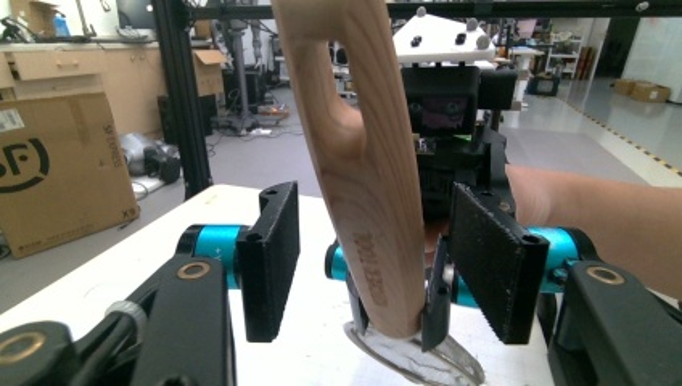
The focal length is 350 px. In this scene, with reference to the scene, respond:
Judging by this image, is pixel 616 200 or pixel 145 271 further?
pixel 145 271

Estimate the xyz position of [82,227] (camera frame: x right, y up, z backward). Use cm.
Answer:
(-124.6, -16.8, -167.0)

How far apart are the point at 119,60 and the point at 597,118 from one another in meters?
4.613

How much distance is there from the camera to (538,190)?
0.239 meters

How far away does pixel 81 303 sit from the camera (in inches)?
15.63

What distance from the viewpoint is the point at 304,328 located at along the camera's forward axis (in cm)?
37.0

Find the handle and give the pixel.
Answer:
[362, 184]

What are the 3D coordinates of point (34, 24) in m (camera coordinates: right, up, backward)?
(-2.162, 1.183, -2.448)

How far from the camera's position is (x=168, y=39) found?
118.0 cm

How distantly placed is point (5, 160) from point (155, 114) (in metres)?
1.737

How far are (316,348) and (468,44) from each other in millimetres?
303

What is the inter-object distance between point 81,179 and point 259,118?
2338 mm

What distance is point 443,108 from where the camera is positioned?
0.175m

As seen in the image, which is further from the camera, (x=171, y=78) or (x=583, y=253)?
(x=171, y=78)

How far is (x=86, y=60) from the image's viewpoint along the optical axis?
7.797 feet

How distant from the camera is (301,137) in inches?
130.65

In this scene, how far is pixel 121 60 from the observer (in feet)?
8.670

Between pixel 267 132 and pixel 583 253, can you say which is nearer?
pixel 583 253
